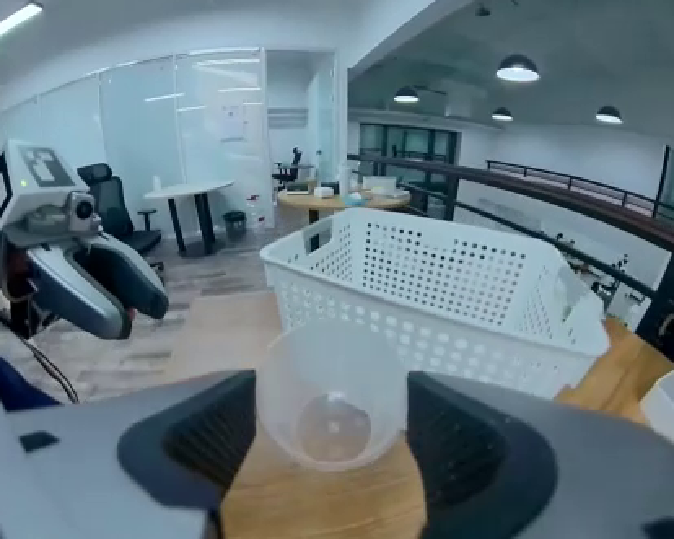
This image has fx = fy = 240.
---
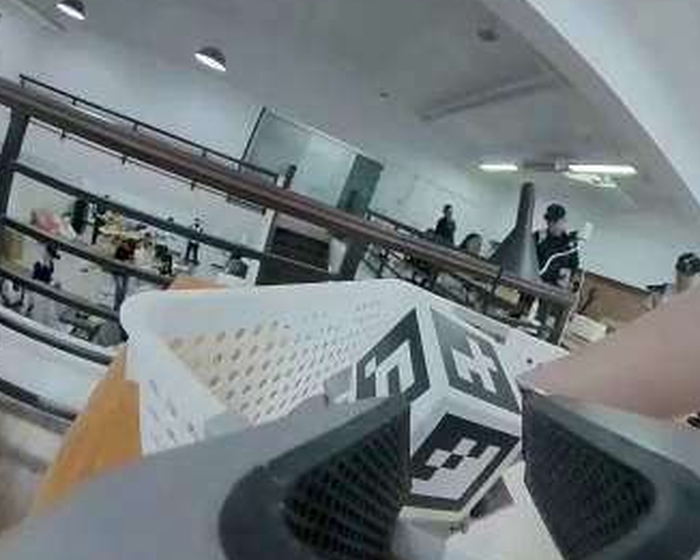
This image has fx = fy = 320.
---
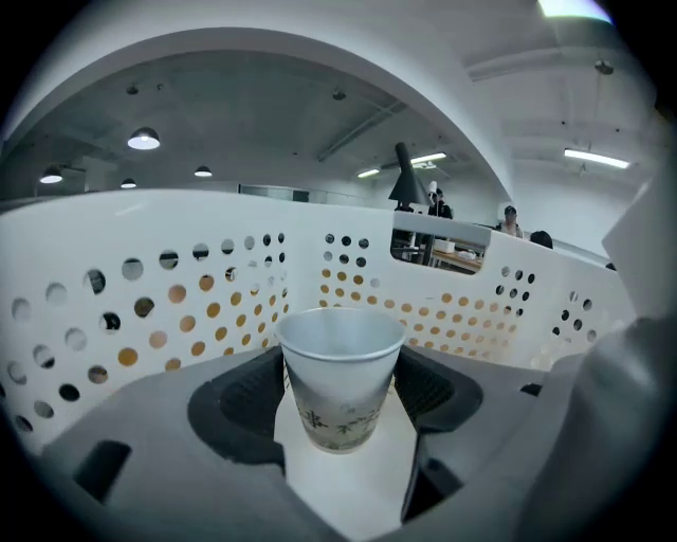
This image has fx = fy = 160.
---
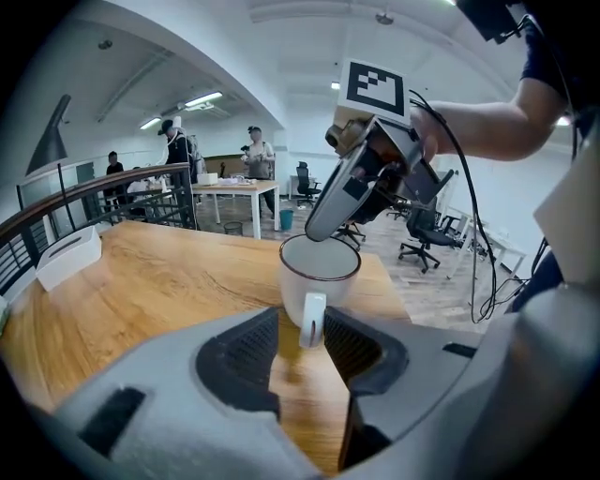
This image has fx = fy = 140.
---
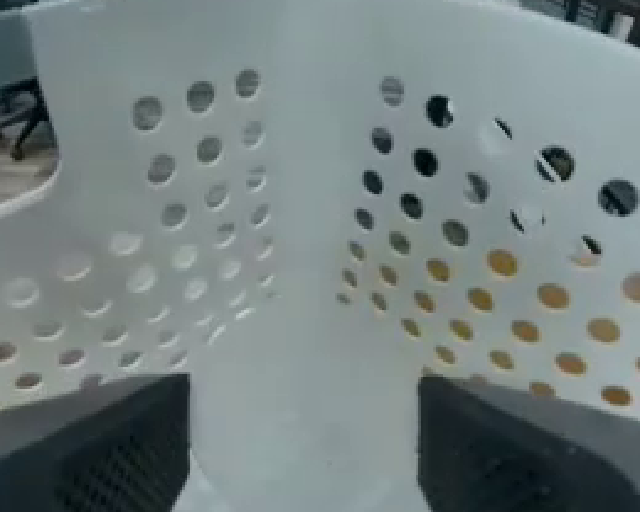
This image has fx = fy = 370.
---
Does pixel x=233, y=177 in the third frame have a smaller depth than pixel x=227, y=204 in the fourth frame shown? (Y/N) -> N
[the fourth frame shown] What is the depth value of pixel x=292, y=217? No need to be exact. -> 2.2 m
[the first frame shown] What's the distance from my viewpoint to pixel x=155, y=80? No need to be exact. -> 2.0 m
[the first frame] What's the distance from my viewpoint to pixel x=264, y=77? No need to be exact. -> 2.4 m
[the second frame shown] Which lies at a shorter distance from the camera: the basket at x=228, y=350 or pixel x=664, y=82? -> the basket at x=228, y=350
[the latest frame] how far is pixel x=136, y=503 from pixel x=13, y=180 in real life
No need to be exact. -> 2.1 m
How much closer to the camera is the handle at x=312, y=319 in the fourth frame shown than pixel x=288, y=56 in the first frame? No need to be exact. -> 2.4 m
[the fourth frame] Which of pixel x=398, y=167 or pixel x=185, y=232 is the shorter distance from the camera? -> pixel x=398, y=167
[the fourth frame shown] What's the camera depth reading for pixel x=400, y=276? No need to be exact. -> 1.4 m
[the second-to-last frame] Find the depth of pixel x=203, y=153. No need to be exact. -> 3.8 m
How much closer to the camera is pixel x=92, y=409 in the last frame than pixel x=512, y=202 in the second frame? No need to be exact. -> 5.8 m
